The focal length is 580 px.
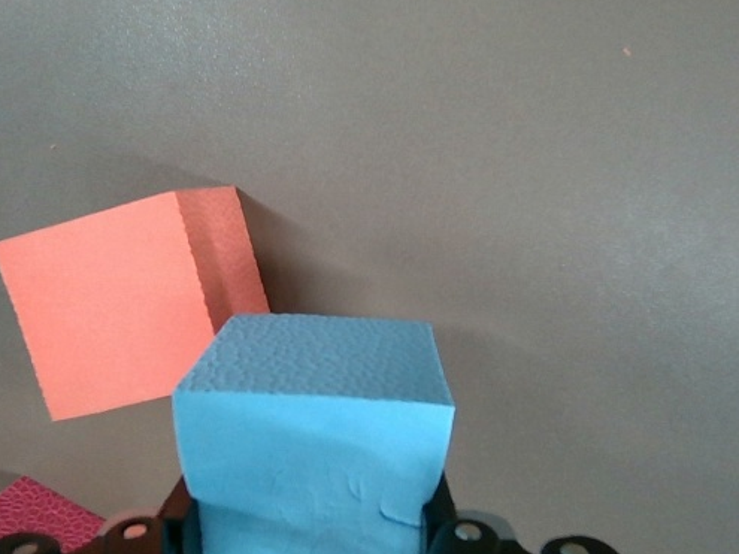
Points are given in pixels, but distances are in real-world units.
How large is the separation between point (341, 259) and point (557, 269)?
0.08 meters

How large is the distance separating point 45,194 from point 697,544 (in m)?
0.30

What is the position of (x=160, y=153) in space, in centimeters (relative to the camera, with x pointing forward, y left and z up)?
(22.4, 8.2, 4.8)

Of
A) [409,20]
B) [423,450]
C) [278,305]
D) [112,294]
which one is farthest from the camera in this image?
[278,305]

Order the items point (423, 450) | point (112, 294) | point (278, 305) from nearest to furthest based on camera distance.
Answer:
point (423, 450) → point (112, 294) → point (278, 305)

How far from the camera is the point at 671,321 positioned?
222 millimetres

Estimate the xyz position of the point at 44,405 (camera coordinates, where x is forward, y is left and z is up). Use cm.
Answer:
(24.5, 14.1, -5.6)

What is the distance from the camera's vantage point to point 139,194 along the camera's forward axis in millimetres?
227

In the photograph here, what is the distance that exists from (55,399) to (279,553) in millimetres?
101

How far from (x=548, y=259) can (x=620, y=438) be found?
78 mm

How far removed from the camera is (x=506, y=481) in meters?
0.24

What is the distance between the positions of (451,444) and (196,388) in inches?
5.57

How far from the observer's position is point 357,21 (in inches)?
8.32

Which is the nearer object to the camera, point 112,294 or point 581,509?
point 112,294

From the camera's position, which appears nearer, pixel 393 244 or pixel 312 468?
pixel 312 468

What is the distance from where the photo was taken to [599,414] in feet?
0.75

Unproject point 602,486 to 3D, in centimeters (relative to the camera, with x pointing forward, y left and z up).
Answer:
(23.5, -9.4, -8.5)

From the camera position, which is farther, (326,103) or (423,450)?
(326,103)

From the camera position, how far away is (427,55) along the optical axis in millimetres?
212

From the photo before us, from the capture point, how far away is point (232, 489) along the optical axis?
126 millimetres

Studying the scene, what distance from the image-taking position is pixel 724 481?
231mm

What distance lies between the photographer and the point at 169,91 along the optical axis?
22.0 centimetres

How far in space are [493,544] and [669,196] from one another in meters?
0.16
